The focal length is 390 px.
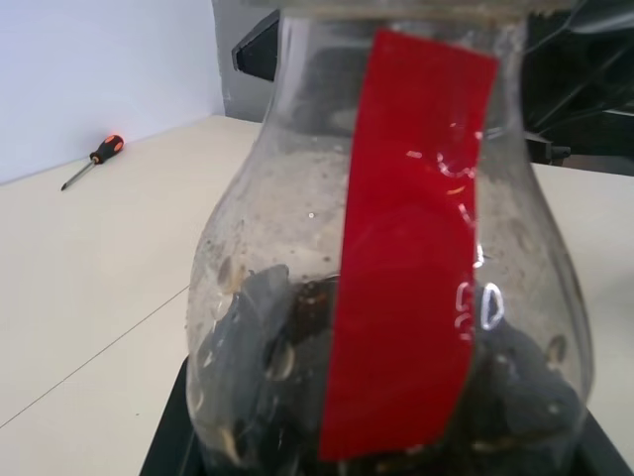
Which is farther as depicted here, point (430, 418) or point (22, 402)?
point (22, 402)

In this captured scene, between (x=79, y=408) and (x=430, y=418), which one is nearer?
(x=430, y=418)

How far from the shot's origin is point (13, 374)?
27.2 cm

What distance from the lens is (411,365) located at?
0.062m

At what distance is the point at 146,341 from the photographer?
0.299 m

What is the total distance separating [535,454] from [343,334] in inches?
1.32

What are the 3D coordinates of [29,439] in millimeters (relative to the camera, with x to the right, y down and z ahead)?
(-176, 121, 231)

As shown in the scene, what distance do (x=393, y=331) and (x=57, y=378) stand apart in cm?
29.3

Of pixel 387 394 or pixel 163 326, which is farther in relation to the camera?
pixel 163 326

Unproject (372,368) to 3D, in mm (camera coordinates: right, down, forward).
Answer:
(8, 20, 61)

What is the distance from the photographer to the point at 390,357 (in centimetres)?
6.3

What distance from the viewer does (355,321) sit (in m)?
0.069

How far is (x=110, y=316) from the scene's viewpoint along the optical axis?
12.72 inches

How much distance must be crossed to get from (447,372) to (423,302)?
0.057 ft

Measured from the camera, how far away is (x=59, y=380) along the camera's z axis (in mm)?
268

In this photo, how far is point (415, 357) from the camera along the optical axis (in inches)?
2.48

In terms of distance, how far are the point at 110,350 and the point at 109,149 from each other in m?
0.466

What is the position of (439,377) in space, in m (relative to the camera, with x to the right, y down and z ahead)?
(0.019, 0.022, 0.060)

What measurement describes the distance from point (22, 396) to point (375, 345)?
0.297 m

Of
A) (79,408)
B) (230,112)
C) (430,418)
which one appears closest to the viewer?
(430,418)

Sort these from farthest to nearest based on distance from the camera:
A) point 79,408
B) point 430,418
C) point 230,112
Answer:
point 230,112 > point 79,408 > point 430,418

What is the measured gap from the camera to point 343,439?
0.056m
